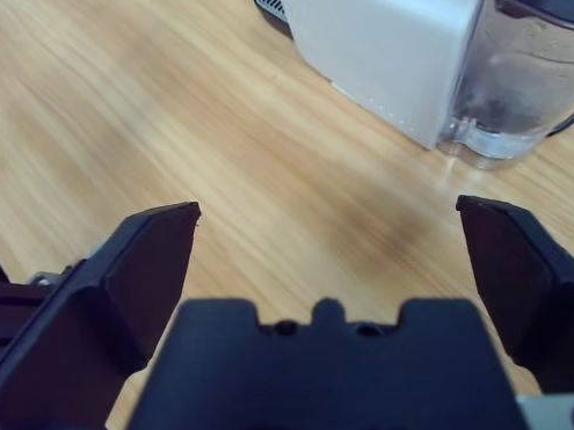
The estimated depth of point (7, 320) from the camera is 25.8 centimeters.
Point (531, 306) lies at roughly 7.2 centimeters from the camera.
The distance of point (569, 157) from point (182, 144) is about 37.1 centimeters.
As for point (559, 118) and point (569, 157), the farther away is point (569, 157).
